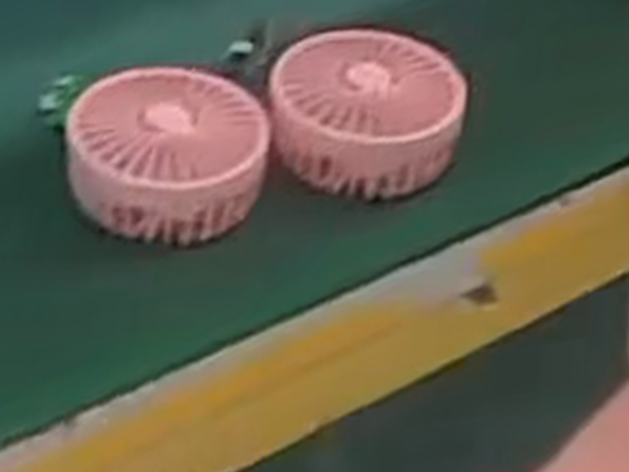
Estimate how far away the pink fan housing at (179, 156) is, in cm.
76.4
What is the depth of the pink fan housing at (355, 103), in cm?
79.9
